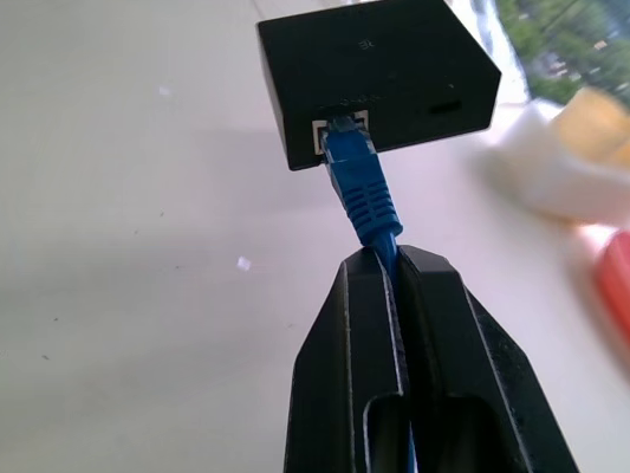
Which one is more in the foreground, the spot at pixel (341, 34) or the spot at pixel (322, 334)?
The spot at pixel (322, 334), I think.

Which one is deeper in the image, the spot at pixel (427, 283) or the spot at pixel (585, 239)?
The spot at pixel (585, 239) sits farther back.

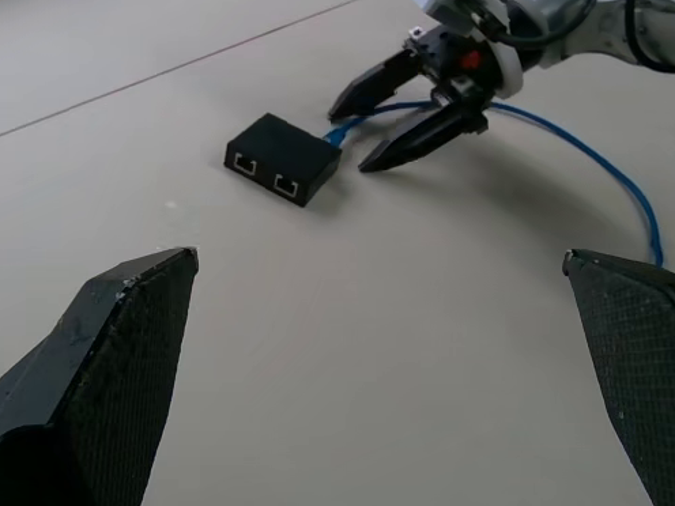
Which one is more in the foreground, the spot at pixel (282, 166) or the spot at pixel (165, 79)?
The spot at pixel (282, 166), I think.

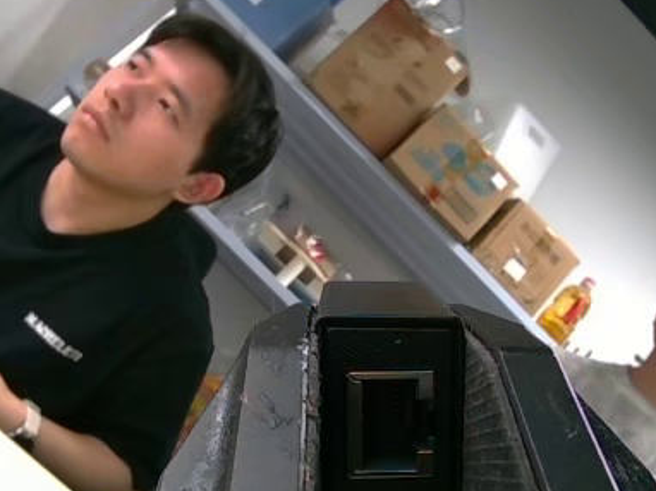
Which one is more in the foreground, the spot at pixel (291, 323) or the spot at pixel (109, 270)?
The spot at pixel (291, 323), I think.

